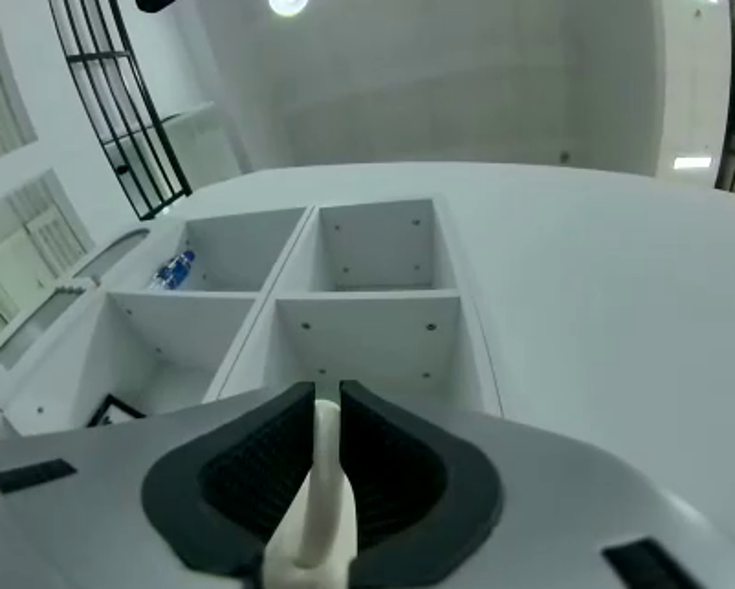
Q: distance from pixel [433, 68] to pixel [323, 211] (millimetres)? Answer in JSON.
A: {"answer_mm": 3680}
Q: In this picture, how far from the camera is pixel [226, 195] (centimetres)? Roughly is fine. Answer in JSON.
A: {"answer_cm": 185}
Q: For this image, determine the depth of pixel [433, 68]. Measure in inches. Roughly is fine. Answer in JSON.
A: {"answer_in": 114}
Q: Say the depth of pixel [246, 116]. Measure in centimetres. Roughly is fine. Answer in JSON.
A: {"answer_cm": 309}
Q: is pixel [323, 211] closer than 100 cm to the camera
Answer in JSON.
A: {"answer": true}
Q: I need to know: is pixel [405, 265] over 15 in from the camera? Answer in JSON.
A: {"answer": true}
